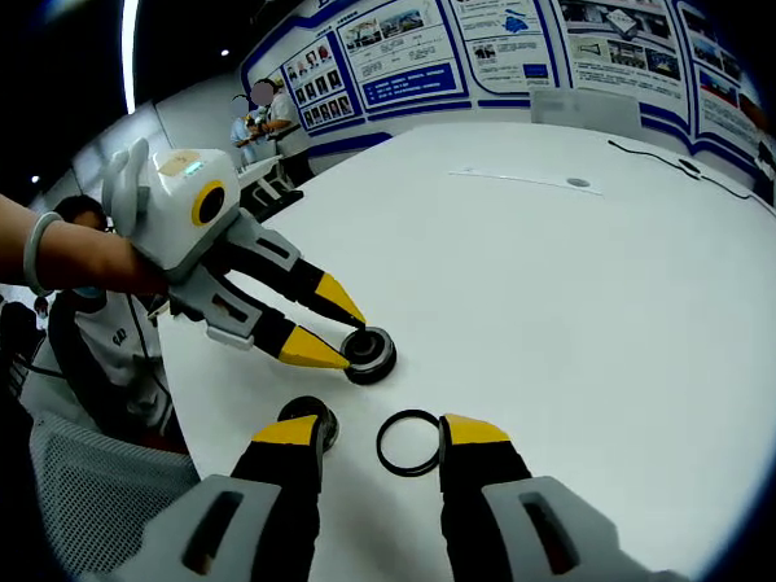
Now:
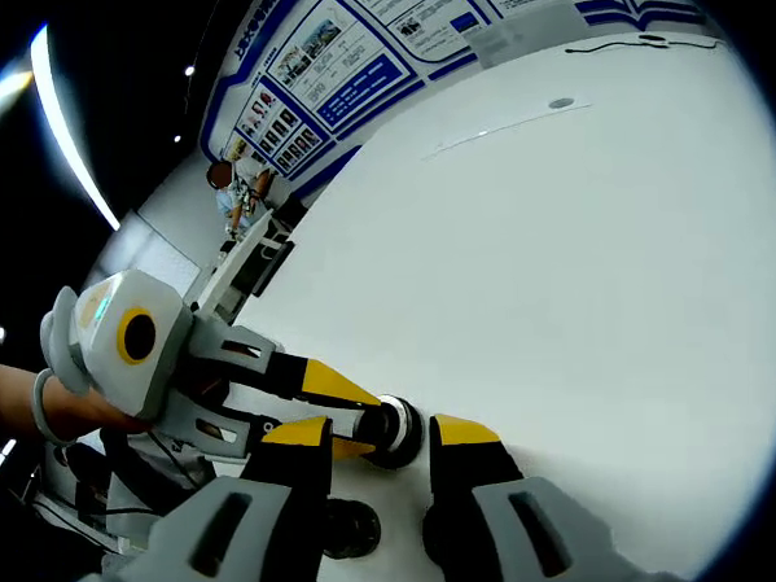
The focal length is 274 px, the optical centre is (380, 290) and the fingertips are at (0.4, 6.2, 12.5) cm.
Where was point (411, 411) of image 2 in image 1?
[392, 348]
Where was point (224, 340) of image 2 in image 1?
[260, 237]
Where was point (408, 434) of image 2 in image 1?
[384, 362]
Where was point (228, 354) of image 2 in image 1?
[261, 249]
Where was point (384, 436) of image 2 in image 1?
[368, 356]
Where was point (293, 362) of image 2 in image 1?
[312, 271]
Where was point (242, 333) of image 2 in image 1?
[276, 237]
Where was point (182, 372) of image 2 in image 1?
[213, 252]
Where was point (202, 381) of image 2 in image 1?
[228, 266]
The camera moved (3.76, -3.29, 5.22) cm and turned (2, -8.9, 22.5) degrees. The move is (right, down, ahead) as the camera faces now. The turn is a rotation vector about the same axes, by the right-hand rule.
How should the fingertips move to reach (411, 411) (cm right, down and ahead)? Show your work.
In image 1: (392, 348)
Lens distortion: too large to triangulate
Estimated depth ≈ 14.4 cm
Right of the camera ≈ 1.7 cm
Down from the camera ≈ 6.9 cm
From the fingertips = (right, down, depth) − fingertips = (1.7, 6.9, 14.4) − (0.4, 6.2, 12.5) = (1.3, 0.7, 1.9) cm
If I closed now, would that point be between the fingertips? no
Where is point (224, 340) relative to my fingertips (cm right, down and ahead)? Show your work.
In image 1: (260, 237)
Lens distortion: too large to triangulate
Estimated depth ≈ 14.6 cm
Right of the camera ≈ -9.5 cm
Down from the camera ≈ 3.1 cm
From the fingertips = (right, down, depth) − fingertips = (-9.5, 3.1, 14.6) − (0.4, 6.2, 12.5) = (-9.9, -3.1, 2.1) cm
If I closed now, would that point be between the fingertips? no
